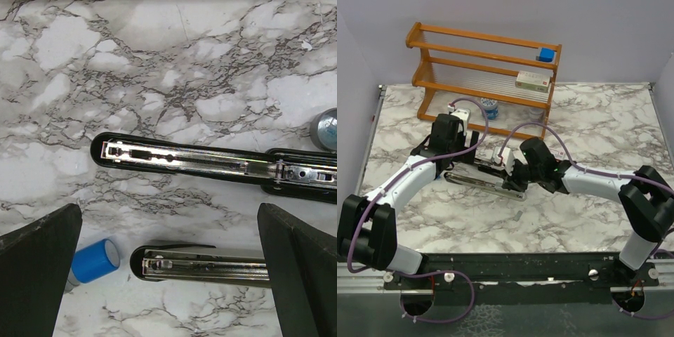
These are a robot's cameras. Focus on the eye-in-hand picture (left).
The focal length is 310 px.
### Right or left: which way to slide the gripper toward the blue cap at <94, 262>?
left

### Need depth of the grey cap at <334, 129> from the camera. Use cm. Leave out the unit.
22.6

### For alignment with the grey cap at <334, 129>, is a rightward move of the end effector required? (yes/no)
Yes

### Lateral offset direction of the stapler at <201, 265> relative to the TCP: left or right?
right

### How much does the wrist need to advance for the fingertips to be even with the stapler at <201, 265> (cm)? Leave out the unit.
1.2

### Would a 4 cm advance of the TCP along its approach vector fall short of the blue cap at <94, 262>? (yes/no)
No

